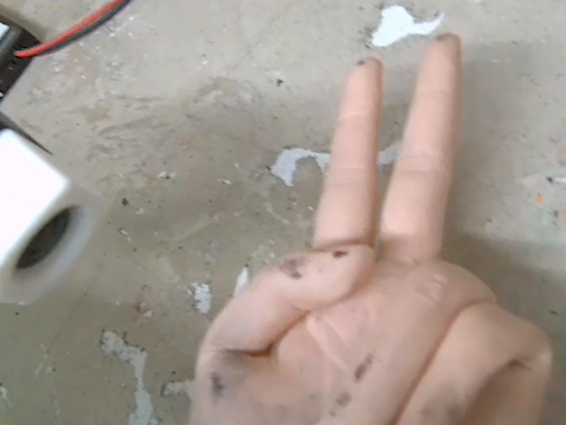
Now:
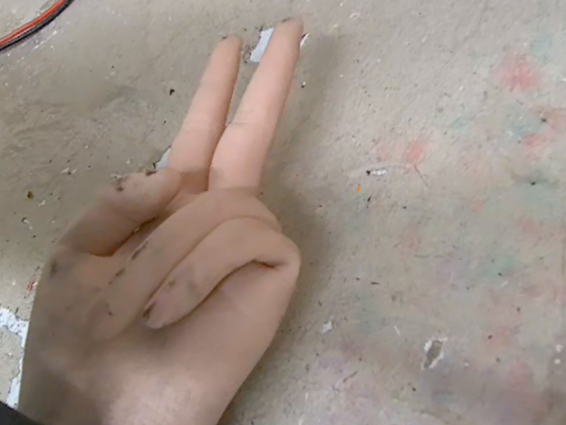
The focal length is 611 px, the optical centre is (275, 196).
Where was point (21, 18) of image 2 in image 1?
[91, 3]
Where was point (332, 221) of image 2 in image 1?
[509, 240]
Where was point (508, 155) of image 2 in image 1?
out of view
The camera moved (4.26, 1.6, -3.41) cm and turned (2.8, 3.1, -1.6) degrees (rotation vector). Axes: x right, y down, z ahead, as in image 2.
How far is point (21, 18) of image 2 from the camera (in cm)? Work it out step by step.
In image 1: (91, 3)
Lens distortion: small, but non-square pixels can throw off triangulation
Depth by eye ≈ 45.9 cm
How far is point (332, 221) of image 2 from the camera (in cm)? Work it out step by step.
In image 1: (509, 240)
Lens distortion: small
With the camera's turn undone = (509, 240) rotated by (-2.8, -3.1, 1.6) degrees = (471, 275)
Parallax in x = 471 - 332 = 139 px
Pixels from centre = 471 - 275 = 196 px
Depth = (focal length · move right - pixels from centre · move ahead) / parallax = (611 · 4.26 - 196 · (-3.41)) / 139 = (2602.86 - (-668.36)) / 139 = 3271.22 / 139 = 23.5 cm
